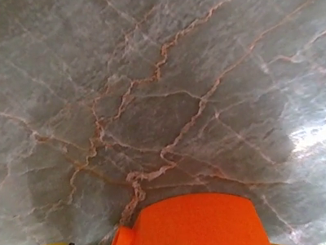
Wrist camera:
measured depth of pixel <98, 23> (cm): 7.5
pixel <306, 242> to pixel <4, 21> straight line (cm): 10.6
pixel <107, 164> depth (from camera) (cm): 8.9
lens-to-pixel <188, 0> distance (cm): 7.4
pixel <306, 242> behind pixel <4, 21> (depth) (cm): 2.6
